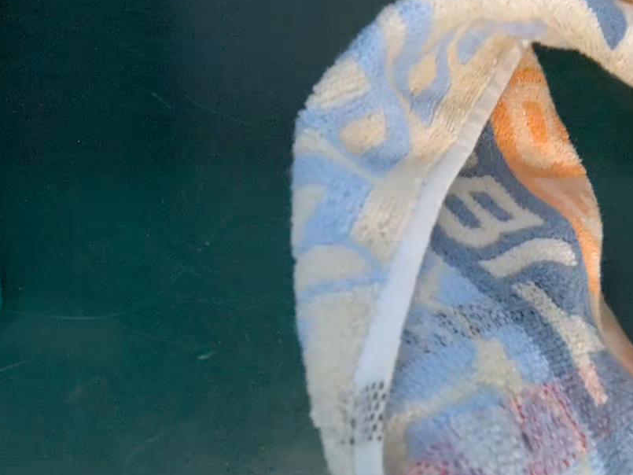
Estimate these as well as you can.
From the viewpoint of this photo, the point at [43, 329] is 22 cm away.
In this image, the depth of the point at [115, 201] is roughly 22 cm.
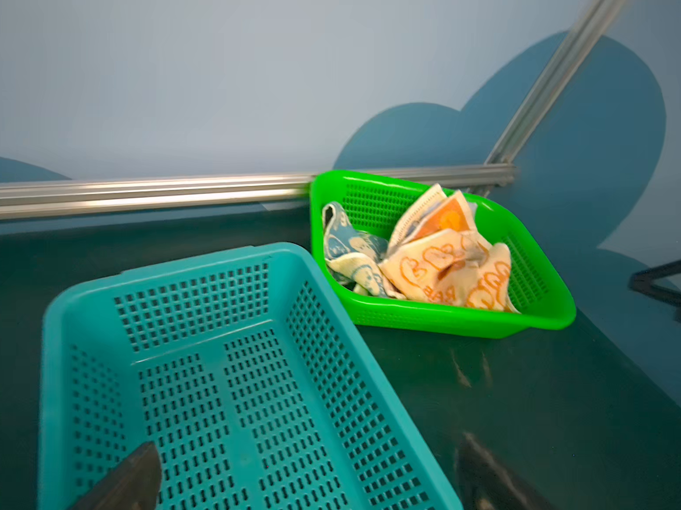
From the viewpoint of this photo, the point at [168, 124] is 39 cm away.
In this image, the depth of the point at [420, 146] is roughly 60 cm.
